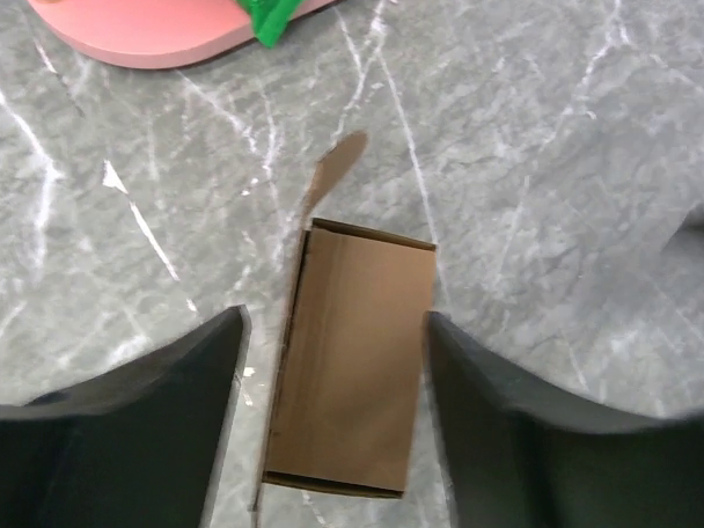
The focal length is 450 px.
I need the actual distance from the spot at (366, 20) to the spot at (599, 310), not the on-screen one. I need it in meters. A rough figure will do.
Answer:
0.29 meters.
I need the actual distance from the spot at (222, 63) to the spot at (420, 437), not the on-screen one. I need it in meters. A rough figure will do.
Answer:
0.30 meters.
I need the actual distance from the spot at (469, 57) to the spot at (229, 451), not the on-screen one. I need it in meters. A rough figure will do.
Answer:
0.34 meters.
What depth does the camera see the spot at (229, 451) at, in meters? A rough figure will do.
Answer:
0.27 meters.
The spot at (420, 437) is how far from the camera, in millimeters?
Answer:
286 millimeters.
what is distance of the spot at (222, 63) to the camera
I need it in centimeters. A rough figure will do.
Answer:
34 centimeters.
